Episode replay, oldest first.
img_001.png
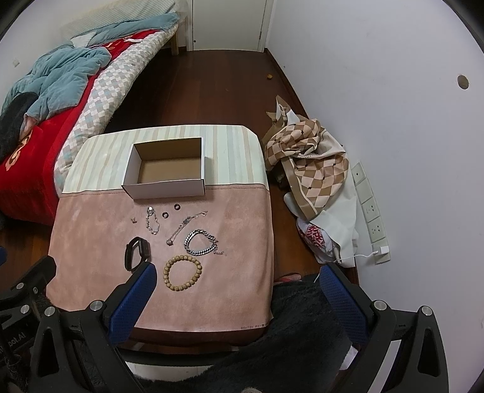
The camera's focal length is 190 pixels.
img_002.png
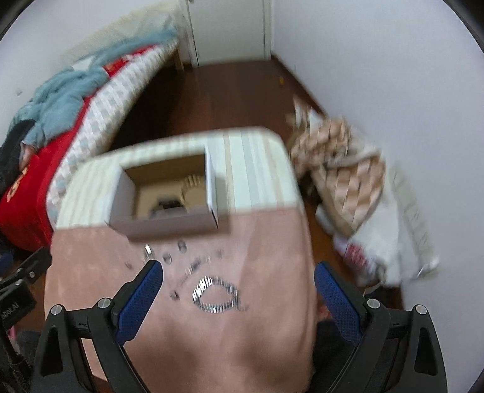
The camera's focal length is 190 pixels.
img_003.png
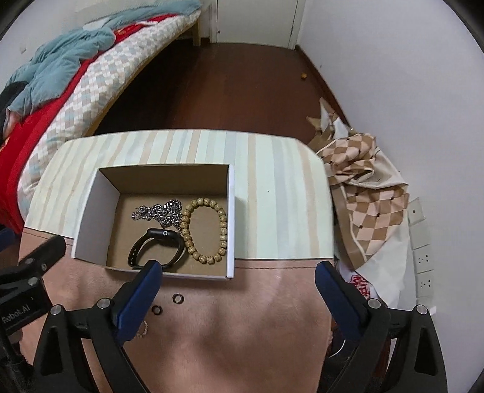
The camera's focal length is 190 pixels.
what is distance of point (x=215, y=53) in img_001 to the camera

1799 millimetres

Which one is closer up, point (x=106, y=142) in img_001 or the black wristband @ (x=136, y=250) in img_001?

the black wristband @ (x=136, y=250) in img_001

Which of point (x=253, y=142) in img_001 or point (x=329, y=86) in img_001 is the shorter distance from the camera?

point (x=253, y=142) in img_001

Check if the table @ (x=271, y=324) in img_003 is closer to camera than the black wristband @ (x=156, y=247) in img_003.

yes

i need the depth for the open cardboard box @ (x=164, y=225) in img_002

290 millimetres

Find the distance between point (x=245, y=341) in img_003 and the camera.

185 millimetres

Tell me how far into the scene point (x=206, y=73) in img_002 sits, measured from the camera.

1687 millimetres

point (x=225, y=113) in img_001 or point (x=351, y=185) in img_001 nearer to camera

point (x=351, y=185) in img_001

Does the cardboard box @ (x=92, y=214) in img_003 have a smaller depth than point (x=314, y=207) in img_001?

yes

